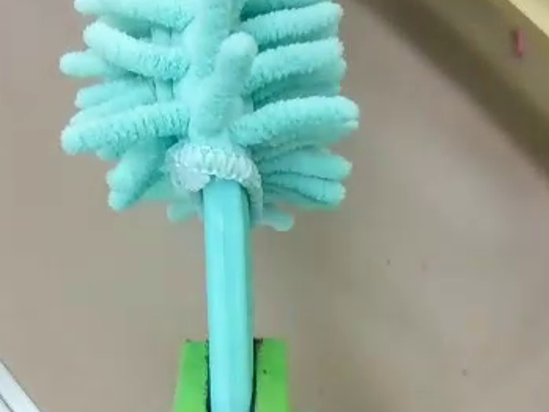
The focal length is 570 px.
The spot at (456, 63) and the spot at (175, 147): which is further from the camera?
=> The spot at (456, 63) is more distant.
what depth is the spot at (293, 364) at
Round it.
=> Depth: 40 cm.
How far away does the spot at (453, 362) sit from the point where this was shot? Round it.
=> Approximately 38 cm.
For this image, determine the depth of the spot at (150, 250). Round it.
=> The depth is 42 cm.
